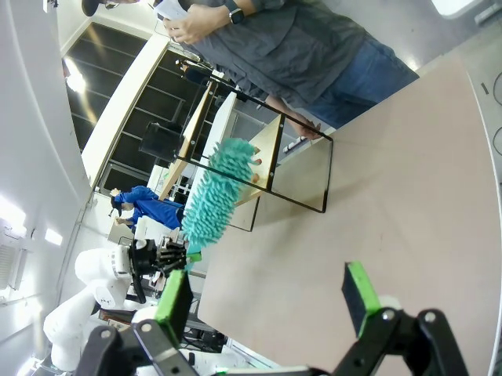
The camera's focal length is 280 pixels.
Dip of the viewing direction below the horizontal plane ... 20°
